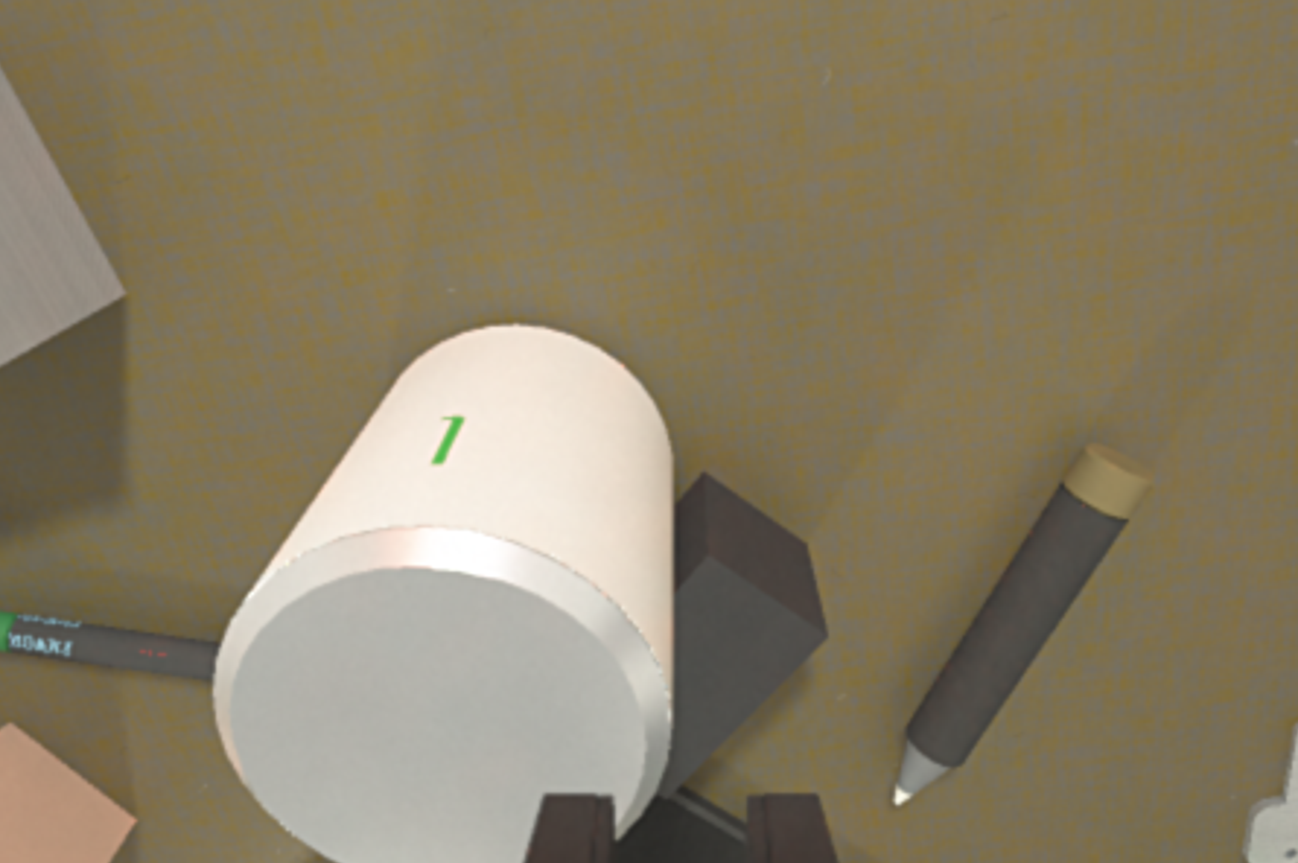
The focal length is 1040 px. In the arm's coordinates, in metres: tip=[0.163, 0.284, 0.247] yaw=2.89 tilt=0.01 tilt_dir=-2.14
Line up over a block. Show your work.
Block: at (733, 619)
Spot straight below the gripper: (678, 361)
Offset right in the image ≈ 0.013 m
Offset up in the image ≈ -0.045 m
Image right, in the arm's axes = (cos(yaw), sin(yaw)) = (cos(2.89), sin(2.89)) = (-0.969, 0.249)
Image up, in the arm's axes = (-sin(yaw), cos(yaw)) = (-0.249, -0.969)
Move = offset right * image right + offset up * image up = 0.013 * (-0.969, 0.249) + (-0.045) * (-0.249, -0.969) = (-0.001, 0.047) m
New position = tip + move = (0.163, 0.284) + (-0.001, 0.047) = (0.162, 0.331) m
Distance to move = sqrt((-0.001)^2 + 0.047^2) = 0.047 m
Lined up to begin with (within 0.02 m)? 0.047 >= 0.02, so no
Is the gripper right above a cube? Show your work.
Cube: at (16, 855)
Spot straight below the gripper: (678, 361)
Offset right in the image ≈ -0.178 m
Offset up in the image ≈ -0.128 m
Image right, in the arm's axes = (cos(yaw), sin(yaw)) = (cos(2.89), sin(2.89)) = (-0.969, 0.249)
Image up, in the arm's axes = (-sin(yaw), cos(yaw)) = (-0.249, -0.969)
Move = offset right * image right + offset up * image up = -0.178 * (-0.969, 0.249) + (-0.128) * (-0.249, -0.969) = (0.204, 0.080) m
New position = tip + move = (0.163, 0.284) + (0.204, 0.080) = (0.367, 0.364) m
Distance to move = sqrt(0.204^2 + 0.080^2) = 0.219 m
Lined up (within 0.02 m)? 0.219 >= 0.02, so no
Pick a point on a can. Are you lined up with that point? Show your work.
Can: at (465, 616)
Spot straight below the gripper: (678, 361)
Offset right in the image ≈ -0.031 m
Offset up in the image ≈ -0.003 m
Image right, in the arm's axes = (cos(yaw), sin(yaw)) = (cos(2.89), sin(2.89)) = (-0.969, 0.249)
Image up, in the arm's axes = (-sin(yaw), cos(yaw)) = (-0.249, -0.969)
Move = offset right * image right + offset up * image up = -0.031 * (-0.969, 0.249) + (-0.003) * (-0.249, -0.969) = (0.031, -0.005) m
New position = tip + move = (0.163, 0.284) + (0.031, -0.005) = (0.194, 0.279) m
Distance to move = sqrt(0.031^2 + (-0.005)^2) = 0.031 m
Lined up (within 0.02 m)? 0.031 >= 0.02, so no
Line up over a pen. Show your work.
Pen: at (86, 642)
Spot straight below the gripper: (678, 361)
Offset right in the image ≈ -0.157 m
Offset up in the image ≈ -0.075 m
Image right, in the arm's axes = (cos(yaw), sin(yaw)) = (cos(2.89), sin(2.89)) = (-0.969, 0.249)
Image up, in the arm's axes = (-sin(yaw), cos(yaw)) = (-0.249, -0.969)
Move = offset right * image right + offset up * image up = -0.157 * (-0.969, 0.249) + (-0.075) * (-0.249, -0.969) = (0.171, 0.034) m
New position = tip + move = (0.163, 0.284) + (0.171, 0.034) = (0.334, 0.318) m
Distance to move = sqrt(0.171^2 + 0.034^2) = 0.174 m
Lined up to begin with (within 0.02 m)? 0.174 >= 0.02, so no
